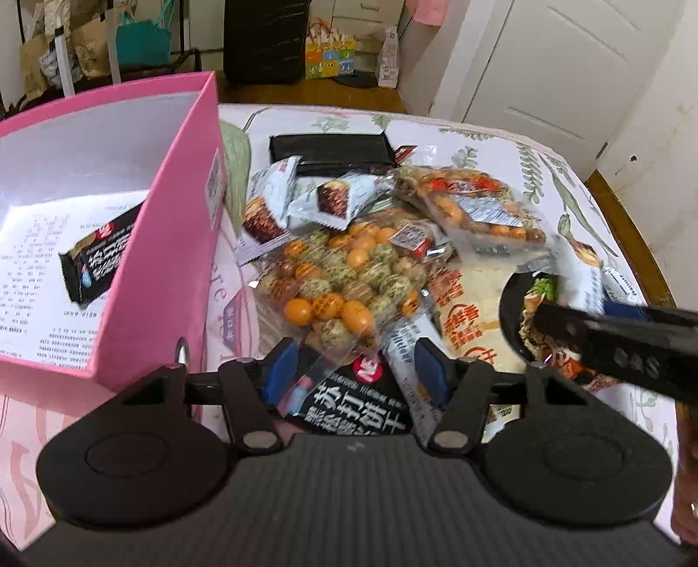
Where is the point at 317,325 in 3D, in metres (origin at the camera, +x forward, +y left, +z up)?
(0.173, 0.019, -0.030)

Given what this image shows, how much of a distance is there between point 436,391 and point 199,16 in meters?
1.709

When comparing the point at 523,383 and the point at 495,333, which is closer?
the point at 523,383

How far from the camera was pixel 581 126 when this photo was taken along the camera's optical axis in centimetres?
112.5

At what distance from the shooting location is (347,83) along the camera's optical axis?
139.9cm

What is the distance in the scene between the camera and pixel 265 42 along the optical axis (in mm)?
1110

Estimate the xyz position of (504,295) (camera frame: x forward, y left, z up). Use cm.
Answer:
(19.7, -9.9, -1.7)

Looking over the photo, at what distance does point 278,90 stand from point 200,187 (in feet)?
4.461

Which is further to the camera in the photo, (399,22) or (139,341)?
(399,22)

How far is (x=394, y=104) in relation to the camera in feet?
4.518

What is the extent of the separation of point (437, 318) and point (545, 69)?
1298 millimetres

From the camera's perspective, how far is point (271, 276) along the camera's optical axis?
0.655 feet

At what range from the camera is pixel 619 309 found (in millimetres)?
160

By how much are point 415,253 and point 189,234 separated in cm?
13.2

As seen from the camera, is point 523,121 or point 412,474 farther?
point 523,121

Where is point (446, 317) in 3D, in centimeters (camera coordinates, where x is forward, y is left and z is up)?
(19.9, -5.9, -3.0)

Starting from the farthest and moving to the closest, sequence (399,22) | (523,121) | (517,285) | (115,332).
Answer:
1. (399,22)
2. (523,121)
3. (517,285)
4. (115,332)

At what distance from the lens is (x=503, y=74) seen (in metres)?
0.975

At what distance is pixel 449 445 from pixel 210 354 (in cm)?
16.8

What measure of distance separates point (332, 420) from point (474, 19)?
121.4cm

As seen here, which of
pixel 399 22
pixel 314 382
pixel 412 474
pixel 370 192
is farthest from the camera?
pixel 399 22

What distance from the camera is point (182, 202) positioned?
14.9cm

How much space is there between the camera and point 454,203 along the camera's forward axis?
217 mm
